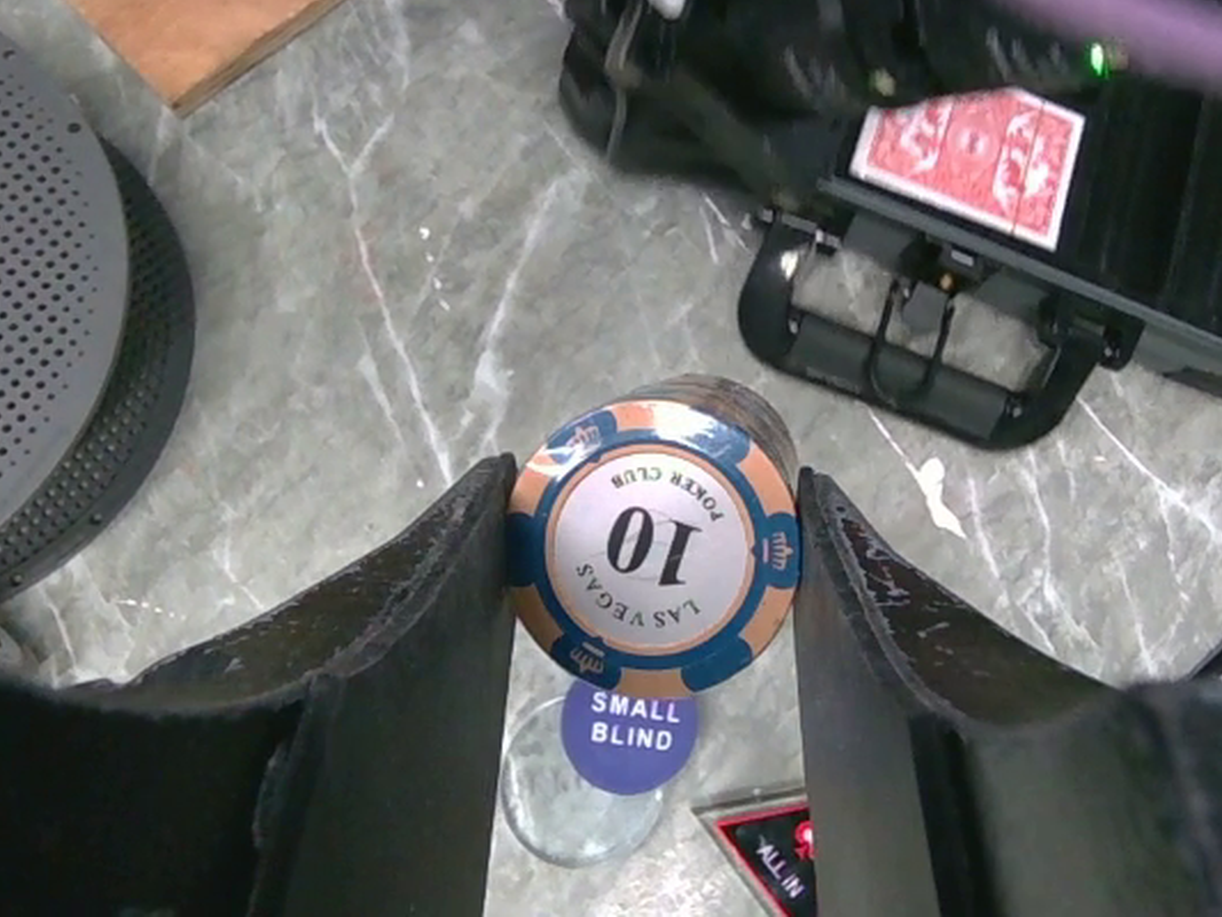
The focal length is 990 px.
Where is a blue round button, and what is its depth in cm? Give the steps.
Position in the image: (624, 732)
Edges: (563, 732), (690, 751)
Apparent span = √((690 - 563)² + (751 - 732)²) = 128 px
Actual span ≈ 4.4 cm
Distance = focal length × actual span / apparent span = 990 × 4.4 / 128 = 34.0 cm
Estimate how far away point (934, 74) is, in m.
0.24
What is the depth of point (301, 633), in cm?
8.2
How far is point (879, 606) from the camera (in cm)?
9.1
